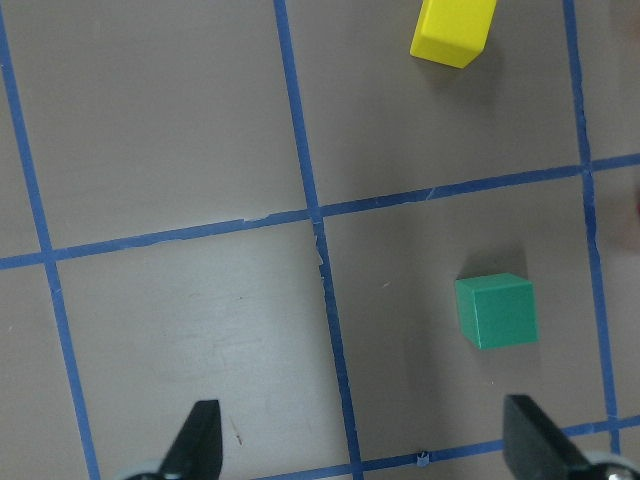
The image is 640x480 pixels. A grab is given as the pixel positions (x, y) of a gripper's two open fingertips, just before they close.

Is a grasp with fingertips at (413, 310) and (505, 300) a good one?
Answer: No

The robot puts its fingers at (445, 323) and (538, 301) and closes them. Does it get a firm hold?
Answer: Yes

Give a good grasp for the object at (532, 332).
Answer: [[442, 315], [540, 299]]

